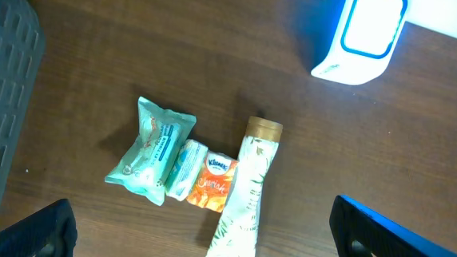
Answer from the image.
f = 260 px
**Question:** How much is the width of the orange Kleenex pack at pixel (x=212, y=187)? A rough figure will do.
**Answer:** 46mm

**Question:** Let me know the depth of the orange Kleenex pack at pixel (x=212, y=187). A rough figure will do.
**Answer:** 347mm

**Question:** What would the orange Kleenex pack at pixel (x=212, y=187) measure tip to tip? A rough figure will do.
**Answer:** 74mm

